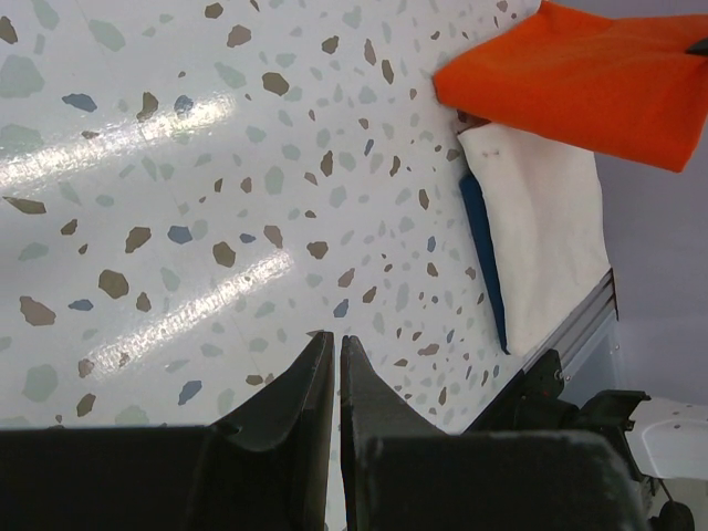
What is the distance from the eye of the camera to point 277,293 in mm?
329

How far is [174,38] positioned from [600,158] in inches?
22.45

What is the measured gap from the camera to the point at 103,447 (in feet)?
0.106

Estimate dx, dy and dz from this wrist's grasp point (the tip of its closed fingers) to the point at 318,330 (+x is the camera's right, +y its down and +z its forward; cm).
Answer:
(-2.7, 2.6, 20.7)

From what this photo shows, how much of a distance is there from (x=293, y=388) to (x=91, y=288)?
21.6 centimetres

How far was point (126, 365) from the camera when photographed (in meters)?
0.268

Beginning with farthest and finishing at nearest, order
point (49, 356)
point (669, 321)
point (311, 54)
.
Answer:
point (669, 321), point (311, 54), point (49, 356)

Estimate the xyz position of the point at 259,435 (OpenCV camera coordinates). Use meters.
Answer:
(-0.016, 0.026, 0.067)

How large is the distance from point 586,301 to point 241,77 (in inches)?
22.86

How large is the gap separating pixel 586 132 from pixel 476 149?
0.096 metres

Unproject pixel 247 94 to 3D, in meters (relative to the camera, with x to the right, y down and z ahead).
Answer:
(-0.080, -0.122, 0.301)

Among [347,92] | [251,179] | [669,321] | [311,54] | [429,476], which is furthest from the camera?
[669,321]

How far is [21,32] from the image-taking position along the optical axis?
22.3cm

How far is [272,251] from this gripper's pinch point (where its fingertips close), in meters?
0.189

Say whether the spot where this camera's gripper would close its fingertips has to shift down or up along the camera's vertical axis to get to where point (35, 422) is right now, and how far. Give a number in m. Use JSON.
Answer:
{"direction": "down", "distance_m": 0.062}

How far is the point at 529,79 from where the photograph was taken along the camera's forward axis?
1.209 feet

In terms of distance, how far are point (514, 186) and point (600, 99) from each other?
0.102m

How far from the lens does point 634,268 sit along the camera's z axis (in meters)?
0.654

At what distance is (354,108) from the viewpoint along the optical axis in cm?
35.7

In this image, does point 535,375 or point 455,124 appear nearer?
point 455,124

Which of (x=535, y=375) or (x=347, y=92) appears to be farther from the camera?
(x=535, y=375)

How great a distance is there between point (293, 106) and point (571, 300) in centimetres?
40.2

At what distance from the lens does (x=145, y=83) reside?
26.0cm

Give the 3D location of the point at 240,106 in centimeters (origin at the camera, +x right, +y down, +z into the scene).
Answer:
(-8.4, -11.3, 29.8)

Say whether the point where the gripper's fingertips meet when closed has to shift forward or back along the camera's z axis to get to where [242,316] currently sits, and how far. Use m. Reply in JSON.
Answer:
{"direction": "forward", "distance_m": 0.166}

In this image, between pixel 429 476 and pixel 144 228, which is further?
pixel 144 228

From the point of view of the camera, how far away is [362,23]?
0.354 meters
